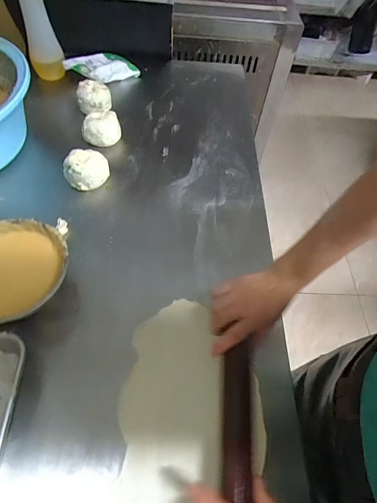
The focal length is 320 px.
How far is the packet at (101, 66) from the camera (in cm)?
84.3
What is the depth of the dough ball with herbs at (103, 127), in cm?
69.4
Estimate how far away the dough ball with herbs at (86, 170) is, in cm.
62.6
